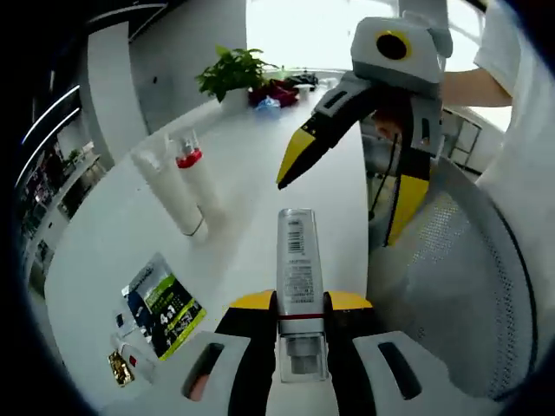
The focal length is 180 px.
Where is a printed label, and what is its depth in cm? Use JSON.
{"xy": [299, 263], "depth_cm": 11.0}
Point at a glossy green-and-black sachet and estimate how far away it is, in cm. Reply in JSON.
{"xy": [162, 306], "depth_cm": 19.2}
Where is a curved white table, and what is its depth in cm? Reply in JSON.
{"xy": [251, 155], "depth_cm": 45.7}
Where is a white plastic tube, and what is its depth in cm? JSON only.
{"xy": [169, 192], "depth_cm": 18.9}
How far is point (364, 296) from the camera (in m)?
0.21
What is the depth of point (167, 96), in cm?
184.5
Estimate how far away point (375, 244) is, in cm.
27.2
